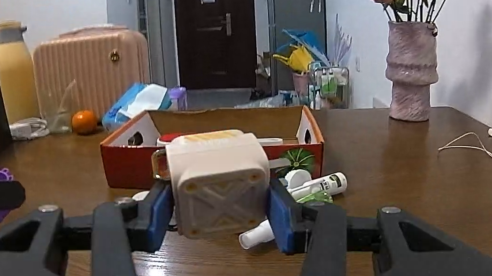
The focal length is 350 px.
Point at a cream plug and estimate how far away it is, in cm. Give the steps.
Location: (219, 188)
Opposite edges: (173, 191), (269, 174)
Size in the image = √((269 − 173)² + (191 − 174)²) = 97 px
Real size ≈ 3.6 cm
Distance = focal length × real size / size in the image = 350 × 3.6 / 97 = 13.0 cm
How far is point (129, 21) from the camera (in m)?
3.542
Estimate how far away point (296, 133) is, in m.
0.696
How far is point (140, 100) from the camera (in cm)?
77.0
